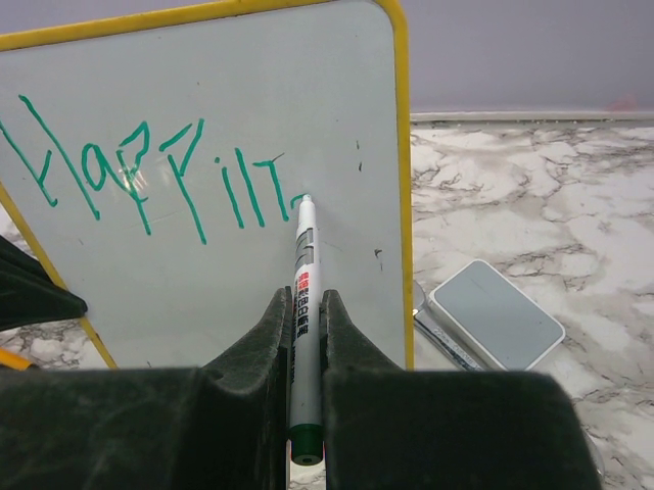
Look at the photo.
closer to viewer the spot at (565, 186) vs the spot at (288, 176) = spot at (288, 176)
distance the spot at (317, 372) to the spot at (591, 38) (centimetres) = 54.1
the spot at (591, 38) observed depth (centimetres) = 45.6
the spot at (37, 216) or the spot at (317, 372) in front = spot at (317, 372)
the spot at (598, 174) depth from viewpoint (centimetres) = 46.1
